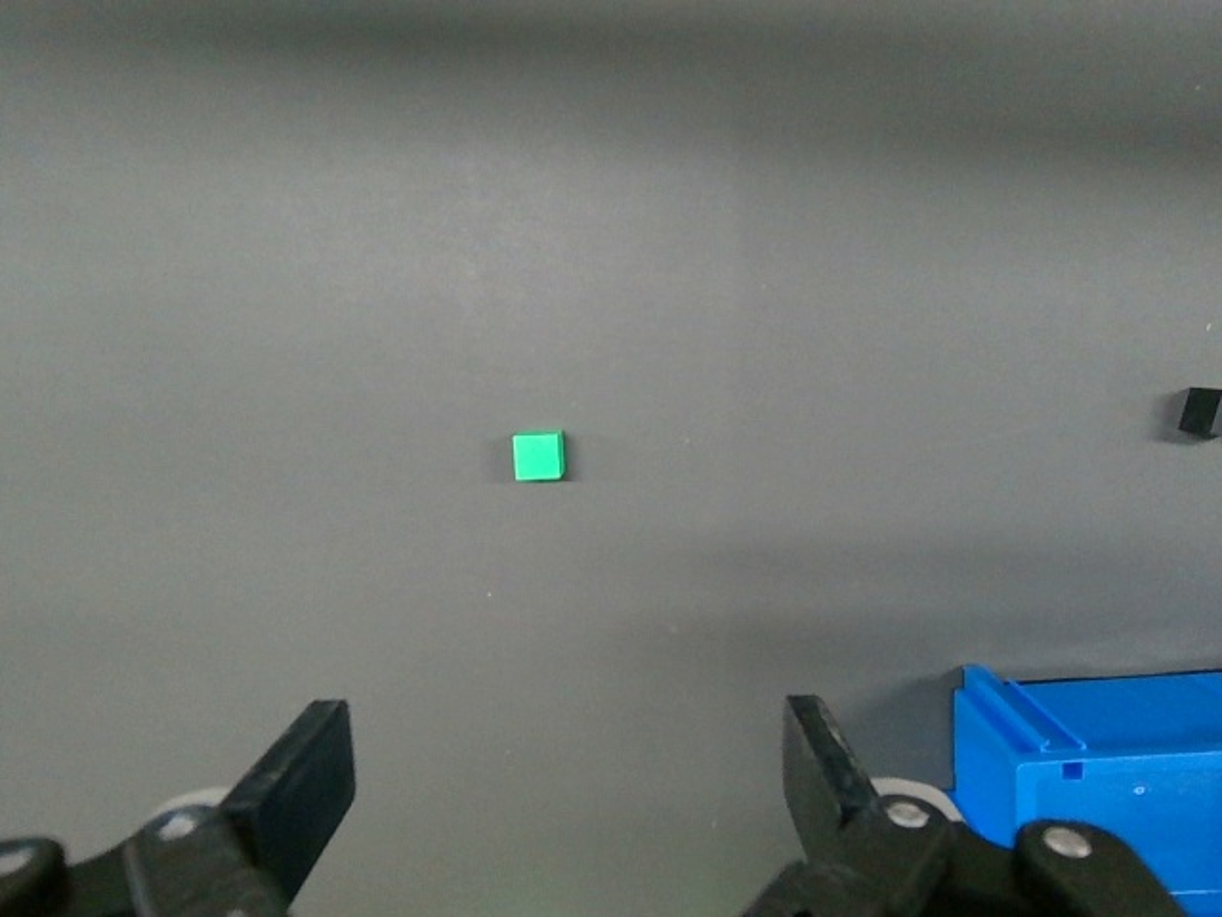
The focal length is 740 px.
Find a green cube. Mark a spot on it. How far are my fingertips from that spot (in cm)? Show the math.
Where the fingertips would meet: pixel (570, 746), depth ≈ 16.4 cm
Green cube: pixel (537, 453), depth ≈ 57.7 cm
Ahead = object depth - fingertip depth = 57.7 - 16.4 = 41.3 cm
Right of the fingertips ≈ -5.1 cm
Down from the fingertips ≈ -7.2 cm
Total distance = √(ahead² + right² + down²) = √(41.3² + (-5.1)² + (-7.2)²) = 42.2 cm
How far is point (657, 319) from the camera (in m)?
0.591
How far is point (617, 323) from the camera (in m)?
0.593
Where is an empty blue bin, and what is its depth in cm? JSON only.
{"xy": [1089, 763], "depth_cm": 48.2}
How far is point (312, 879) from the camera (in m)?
0.680
